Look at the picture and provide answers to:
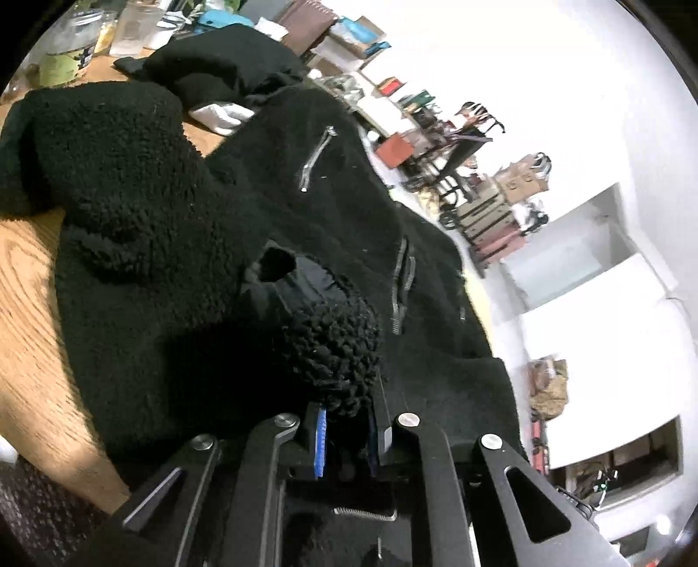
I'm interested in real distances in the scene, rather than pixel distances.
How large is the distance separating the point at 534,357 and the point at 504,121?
9.805 ft

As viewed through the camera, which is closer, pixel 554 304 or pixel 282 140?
pixel 282 140

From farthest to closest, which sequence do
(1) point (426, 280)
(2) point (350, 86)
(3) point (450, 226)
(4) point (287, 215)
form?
(3) point (450, 226)
(2) point (350, 86)
(1) point (426, 280)
(4) point (287, 215)

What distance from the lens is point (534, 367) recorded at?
2.796 m

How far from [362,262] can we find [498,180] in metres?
2.810

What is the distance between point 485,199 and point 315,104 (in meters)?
2.556

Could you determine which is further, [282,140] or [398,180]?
[398,180]

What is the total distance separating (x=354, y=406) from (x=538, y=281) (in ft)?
14.519

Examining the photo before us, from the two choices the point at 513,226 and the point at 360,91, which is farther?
the point at 513,226

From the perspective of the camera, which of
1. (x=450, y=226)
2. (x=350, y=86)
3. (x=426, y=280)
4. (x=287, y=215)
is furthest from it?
(x=450, y=226)

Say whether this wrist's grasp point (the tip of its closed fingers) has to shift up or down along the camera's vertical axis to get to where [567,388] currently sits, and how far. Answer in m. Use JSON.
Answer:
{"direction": "down", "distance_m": 1.068}

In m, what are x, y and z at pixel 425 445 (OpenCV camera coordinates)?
(0.023, 0.041, 0.066)

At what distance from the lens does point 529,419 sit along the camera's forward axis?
2284mm

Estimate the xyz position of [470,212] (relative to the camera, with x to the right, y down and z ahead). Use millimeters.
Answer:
(1291, -896, 2479)

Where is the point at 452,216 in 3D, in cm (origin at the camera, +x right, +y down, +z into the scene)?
(96.7, -74.2, 222.0)

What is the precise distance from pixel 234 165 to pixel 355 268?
0.194 meters

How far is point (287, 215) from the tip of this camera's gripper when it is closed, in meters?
0.215

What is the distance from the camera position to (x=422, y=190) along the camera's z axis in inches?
83.05

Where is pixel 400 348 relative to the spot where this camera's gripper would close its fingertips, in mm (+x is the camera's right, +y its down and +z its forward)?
(68, 27, 196)

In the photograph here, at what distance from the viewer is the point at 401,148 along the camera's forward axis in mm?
1842

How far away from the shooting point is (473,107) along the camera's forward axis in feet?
5.044

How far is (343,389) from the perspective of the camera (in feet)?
0.301

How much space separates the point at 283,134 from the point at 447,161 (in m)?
1.977

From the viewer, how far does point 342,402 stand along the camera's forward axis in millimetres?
91

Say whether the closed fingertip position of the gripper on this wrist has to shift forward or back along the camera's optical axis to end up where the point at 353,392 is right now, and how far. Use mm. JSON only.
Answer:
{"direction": "back", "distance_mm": 38}

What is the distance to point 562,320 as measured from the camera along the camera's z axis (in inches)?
113.70

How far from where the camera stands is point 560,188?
2.220m
